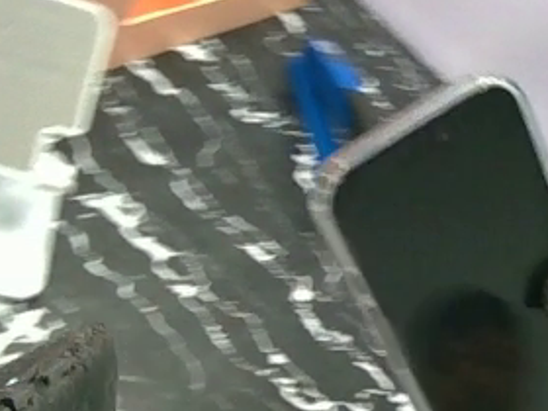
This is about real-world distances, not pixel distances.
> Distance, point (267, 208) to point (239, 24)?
Approx. 0.195 meters.
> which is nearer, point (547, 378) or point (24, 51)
Point (547, 378).
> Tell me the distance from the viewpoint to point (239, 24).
Approx. 0.711 meters.
